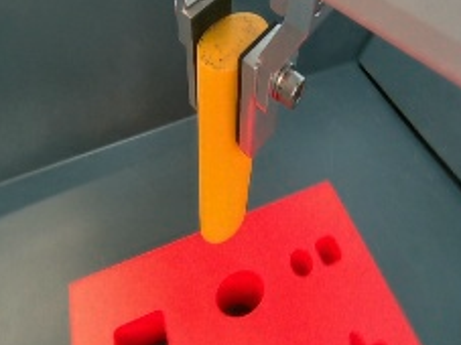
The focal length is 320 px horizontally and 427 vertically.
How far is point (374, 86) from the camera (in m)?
0.431
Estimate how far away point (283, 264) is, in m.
0.247
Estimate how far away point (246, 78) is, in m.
0.122
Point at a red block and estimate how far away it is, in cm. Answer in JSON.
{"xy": [293, 313], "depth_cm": 22.9}
